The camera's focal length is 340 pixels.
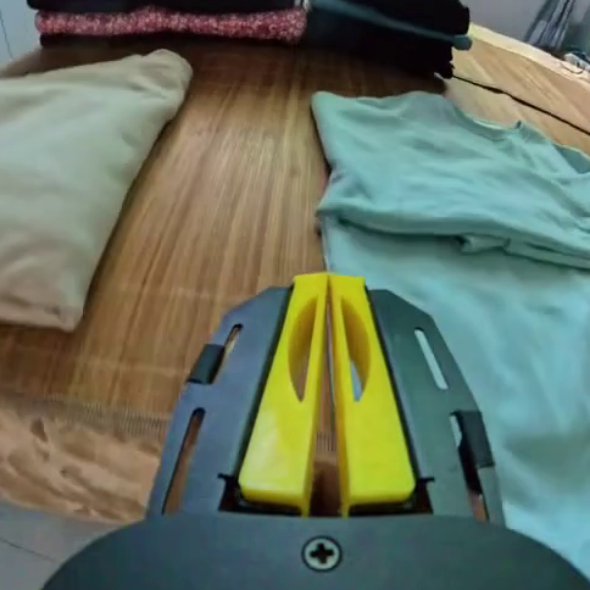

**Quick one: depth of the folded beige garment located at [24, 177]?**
around 0.240 m

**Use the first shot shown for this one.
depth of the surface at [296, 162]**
around 0.408 m

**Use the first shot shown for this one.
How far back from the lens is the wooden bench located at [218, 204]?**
around 0.354 m

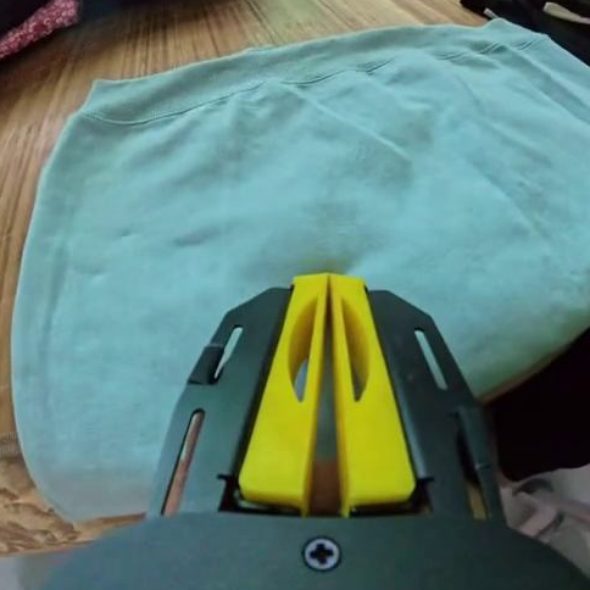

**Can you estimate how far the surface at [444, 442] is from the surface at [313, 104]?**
around 0.276 m

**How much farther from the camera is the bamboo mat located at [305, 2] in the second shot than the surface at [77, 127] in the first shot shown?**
0.139 m

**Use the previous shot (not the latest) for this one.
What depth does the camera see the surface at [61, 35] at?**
around 0.536 m

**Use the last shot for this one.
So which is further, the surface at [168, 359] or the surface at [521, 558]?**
the surface at [168, 359]

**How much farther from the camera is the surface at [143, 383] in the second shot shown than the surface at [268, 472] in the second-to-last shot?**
0.104 m

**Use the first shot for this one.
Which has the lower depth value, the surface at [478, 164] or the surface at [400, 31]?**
the surface at [478, 164]

